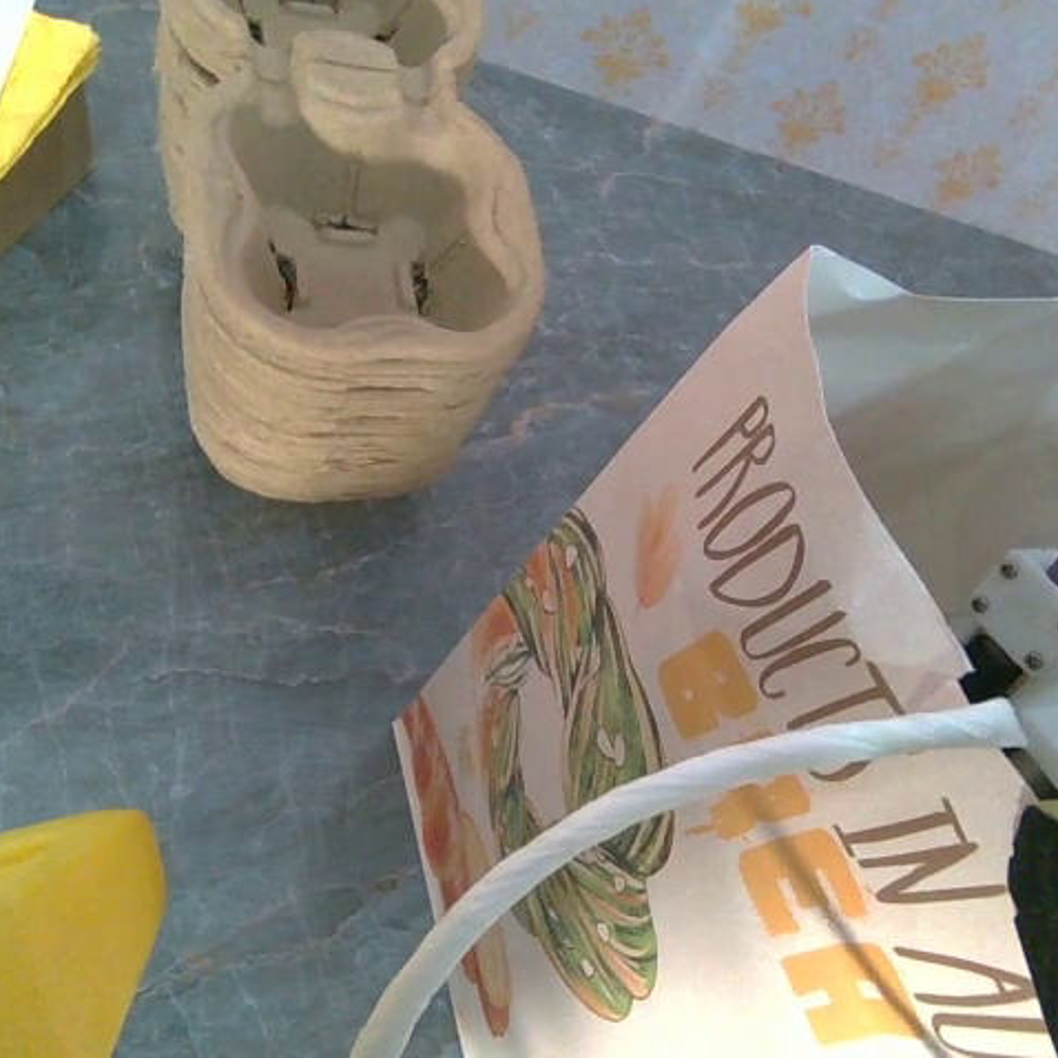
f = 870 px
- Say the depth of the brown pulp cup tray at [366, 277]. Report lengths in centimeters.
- 30cm or so.
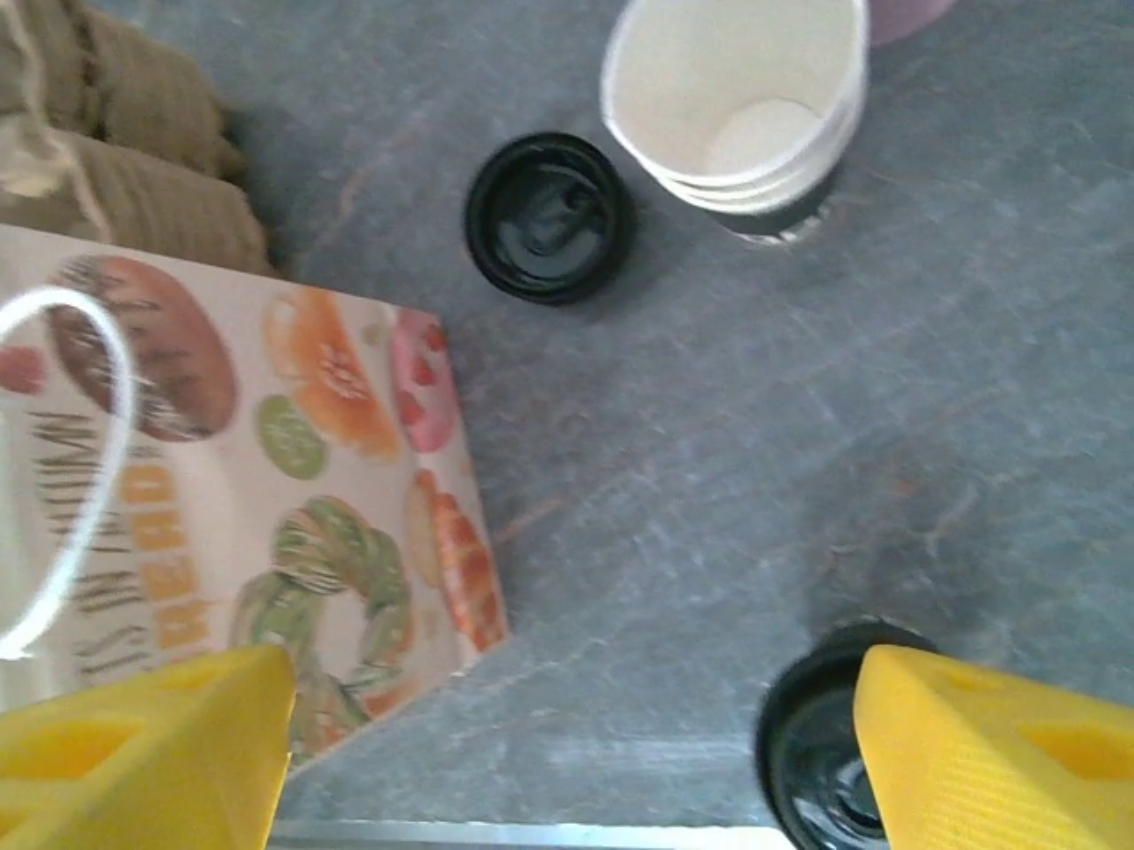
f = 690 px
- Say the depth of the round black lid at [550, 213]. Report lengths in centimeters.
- 38cm or so.
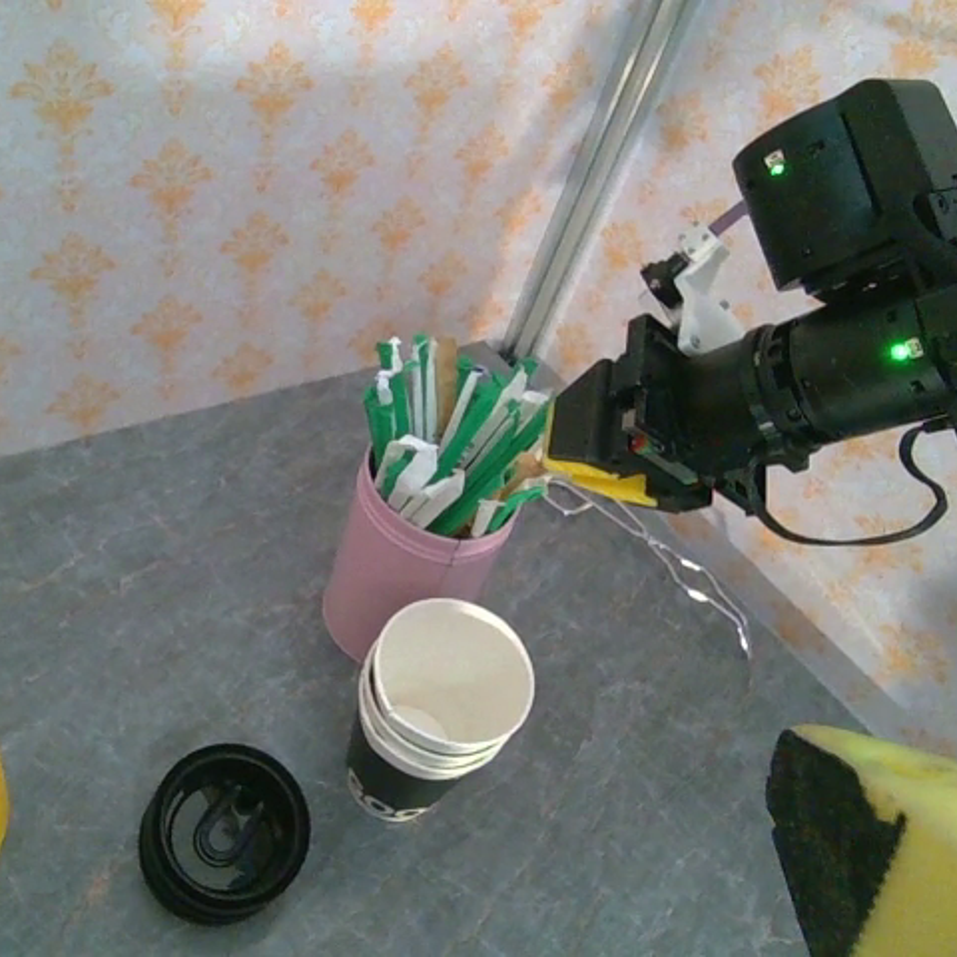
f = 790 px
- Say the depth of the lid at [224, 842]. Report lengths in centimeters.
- 44cm or so.
